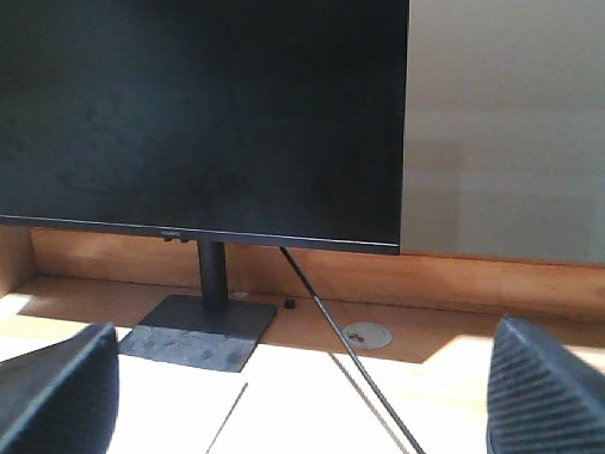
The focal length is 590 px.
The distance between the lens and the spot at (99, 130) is 0.690 m.
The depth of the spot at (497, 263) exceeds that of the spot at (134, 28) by 0.145 m.
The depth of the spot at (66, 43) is 0.666 m.
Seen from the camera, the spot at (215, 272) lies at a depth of 0.814 m.
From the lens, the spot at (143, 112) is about 0.666 m away.
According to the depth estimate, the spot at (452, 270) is 0.803 m from the camera.
